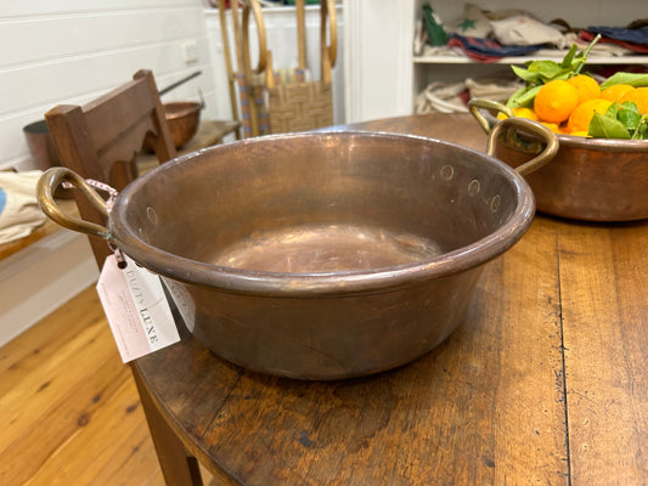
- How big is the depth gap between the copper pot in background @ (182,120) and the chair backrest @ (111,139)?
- 93.9 cm
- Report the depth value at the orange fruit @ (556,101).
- 83.0 cm
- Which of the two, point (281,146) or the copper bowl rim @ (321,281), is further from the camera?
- Point (281,146)
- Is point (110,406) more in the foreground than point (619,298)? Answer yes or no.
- No
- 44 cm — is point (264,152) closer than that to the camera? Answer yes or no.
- No
